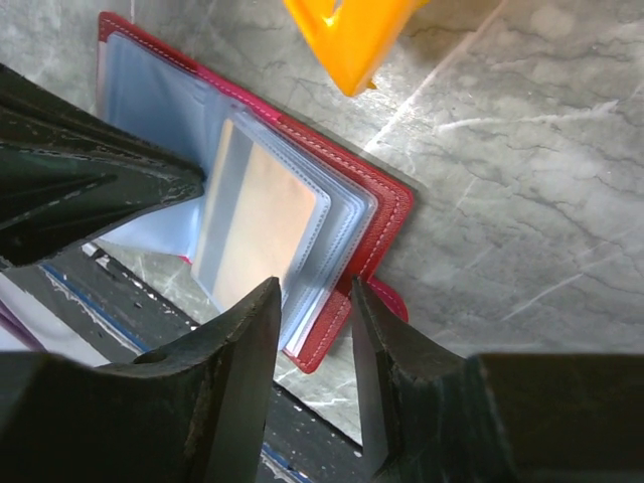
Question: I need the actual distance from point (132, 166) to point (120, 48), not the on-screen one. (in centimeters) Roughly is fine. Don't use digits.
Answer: Six centimetres.

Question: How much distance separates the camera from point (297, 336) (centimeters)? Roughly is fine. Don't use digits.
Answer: Eighteen centimetres.

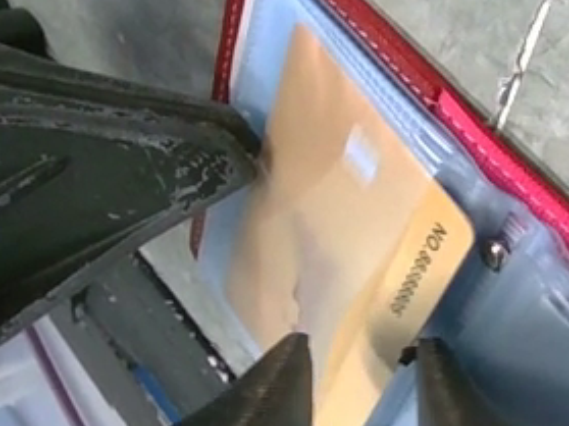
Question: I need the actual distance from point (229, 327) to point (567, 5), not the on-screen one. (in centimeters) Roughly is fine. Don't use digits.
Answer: Sixteen centimetres.

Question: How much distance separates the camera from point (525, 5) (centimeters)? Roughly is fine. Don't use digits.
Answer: Eleven centimetres.

